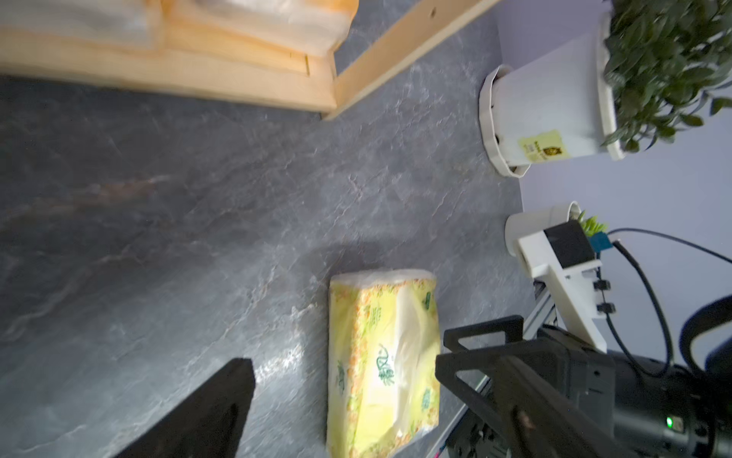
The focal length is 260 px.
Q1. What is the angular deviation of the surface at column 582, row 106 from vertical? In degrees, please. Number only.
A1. 10

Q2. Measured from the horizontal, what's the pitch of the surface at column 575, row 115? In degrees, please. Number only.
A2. 79

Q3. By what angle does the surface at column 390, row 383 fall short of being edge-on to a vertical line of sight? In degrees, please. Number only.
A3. 84

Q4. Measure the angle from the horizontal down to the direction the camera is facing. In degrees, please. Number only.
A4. 52

